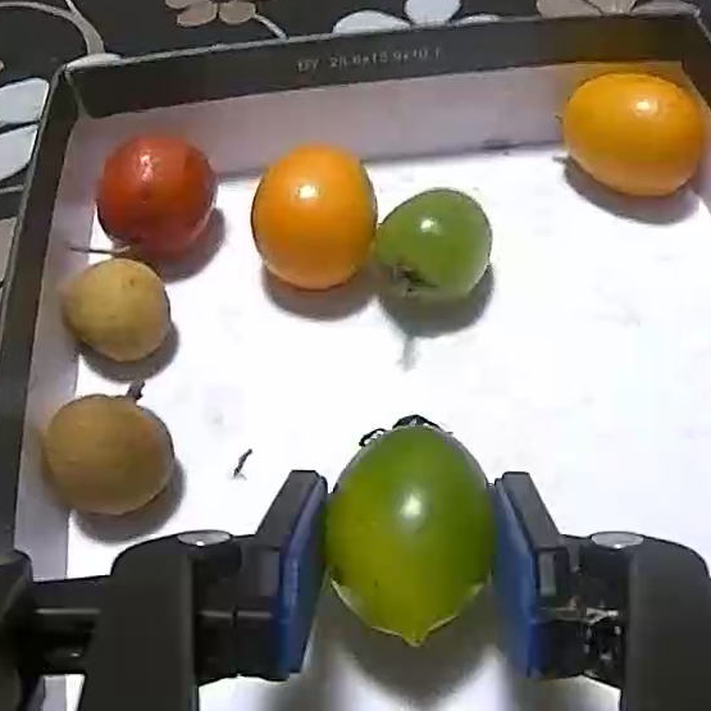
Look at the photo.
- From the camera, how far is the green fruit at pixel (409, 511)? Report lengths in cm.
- 14.2 cm
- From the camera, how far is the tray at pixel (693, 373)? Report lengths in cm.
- 21.9 cm
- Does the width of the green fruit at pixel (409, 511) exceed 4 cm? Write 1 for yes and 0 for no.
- 0
